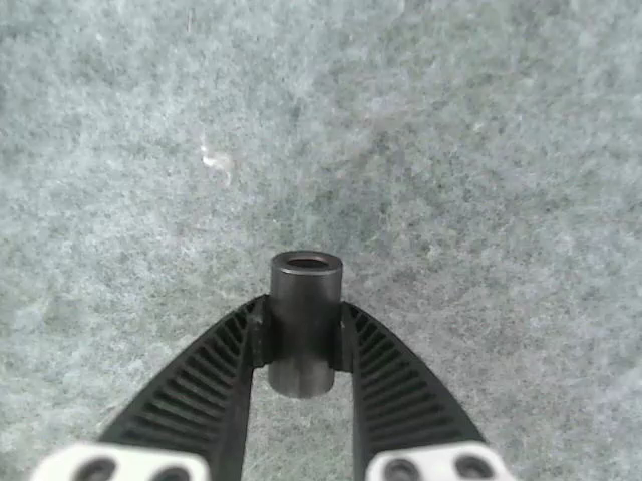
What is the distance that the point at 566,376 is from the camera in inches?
5.47

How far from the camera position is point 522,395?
141 millimetres

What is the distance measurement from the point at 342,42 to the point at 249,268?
0.230ft

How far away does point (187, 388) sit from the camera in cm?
9.3

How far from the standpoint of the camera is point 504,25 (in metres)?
0.124

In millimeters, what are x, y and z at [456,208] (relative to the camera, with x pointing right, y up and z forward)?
(40, 8, 132)

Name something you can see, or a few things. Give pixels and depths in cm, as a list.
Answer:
- black sleeve (303, 336): 11.7 cm

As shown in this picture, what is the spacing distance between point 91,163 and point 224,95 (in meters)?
0.044

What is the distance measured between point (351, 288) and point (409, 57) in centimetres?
6.8

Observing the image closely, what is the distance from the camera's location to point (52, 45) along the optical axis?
0.426 ft

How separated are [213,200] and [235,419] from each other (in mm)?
66

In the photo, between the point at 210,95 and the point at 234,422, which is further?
the point at 210,95

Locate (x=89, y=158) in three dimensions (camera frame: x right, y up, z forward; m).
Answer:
(-0.067, 0.023, 0.134)

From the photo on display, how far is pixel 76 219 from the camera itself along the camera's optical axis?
0.451ft

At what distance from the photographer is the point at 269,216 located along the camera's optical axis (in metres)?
0.135

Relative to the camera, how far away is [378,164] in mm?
131
